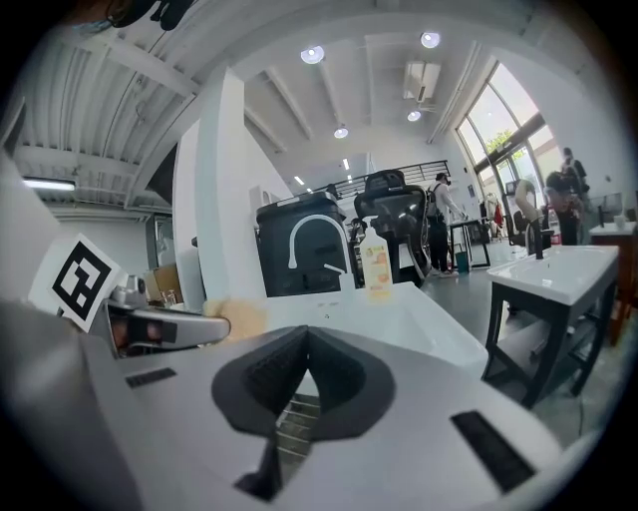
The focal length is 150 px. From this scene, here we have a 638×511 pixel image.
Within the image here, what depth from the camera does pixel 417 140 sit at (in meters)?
4.472

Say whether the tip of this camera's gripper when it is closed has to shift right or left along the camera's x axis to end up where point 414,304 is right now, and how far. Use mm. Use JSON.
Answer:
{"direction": "right", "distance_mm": 318}

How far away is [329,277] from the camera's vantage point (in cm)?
82.8

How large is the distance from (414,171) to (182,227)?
7.336 meters

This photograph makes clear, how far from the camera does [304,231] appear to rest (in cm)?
84.4

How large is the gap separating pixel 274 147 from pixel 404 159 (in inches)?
206.28

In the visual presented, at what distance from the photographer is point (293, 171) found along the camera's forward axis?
592.4cm

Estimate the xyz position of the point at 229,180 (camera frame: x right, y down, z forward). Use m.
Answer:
(-0.428, -0.392, 0.686)

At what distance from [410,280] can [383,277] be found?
23.83 inches

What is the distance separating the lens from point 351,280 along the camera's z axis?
0.547 metres

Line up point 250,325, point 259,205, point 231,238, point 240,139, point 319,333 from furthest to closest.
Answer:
point 259,205, point 240,139, point 231,238, point 250,325, point 319,333

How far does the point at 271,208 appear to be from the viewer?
2.673 feet

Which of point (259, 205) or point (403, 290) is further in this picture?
point (259, 205)

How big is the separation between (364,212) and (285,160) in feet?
20.534

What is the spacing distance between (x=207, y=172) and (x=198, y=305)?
118.6 centimetres

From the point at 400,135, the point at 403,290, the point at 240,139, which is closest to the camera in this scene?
the point at 403,290

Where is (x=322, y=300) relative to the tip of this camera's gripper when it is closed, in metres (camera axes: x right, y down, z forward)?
(0.055, 0.148, 0.534)

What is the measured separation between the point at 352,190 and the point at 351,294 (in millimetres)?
6197

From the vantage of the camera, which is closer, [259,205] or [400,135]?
[259,205]

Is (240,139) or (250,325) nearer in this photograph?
(250,325)

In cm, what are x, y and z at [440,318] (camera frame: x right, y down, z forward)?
(30.6, 15.2, 27.9)

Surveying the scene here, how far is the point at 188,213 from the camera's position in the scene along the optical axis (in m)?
1.186

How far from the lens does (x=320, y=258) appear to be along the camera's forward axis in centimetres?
83.5

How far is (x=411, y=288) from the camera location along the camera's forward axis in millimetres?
496

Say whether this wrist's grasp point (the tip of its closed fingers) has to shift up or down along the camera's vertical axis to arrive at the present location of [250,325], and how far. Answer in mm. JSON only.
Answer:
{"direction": "down", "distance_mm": 33}

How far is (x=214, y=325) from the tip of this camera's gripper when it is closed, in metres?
0.104

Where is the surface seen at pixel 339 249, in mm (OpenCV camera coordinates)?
(156, -33, 831)
